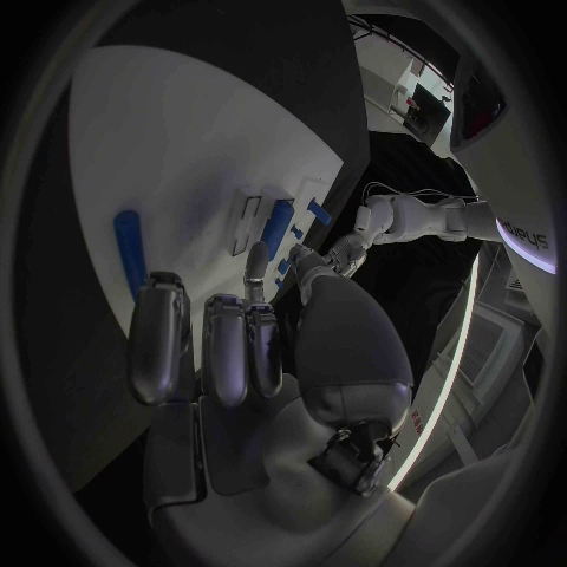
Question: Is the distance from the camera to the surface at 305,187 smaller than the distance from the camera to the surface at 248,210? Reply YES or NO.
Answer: NO.

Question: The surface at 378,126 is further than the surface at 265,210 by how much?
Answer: 86.6 cm.

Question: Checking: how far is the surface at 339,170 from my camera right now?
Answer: 31.4 cm.

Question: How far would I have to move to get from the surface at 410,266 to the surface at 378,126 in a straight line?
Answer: 105.0 cm.

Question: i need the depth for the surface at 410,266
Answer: 93.2 cm.

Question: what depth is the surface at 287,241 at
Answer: 29.9 cm.

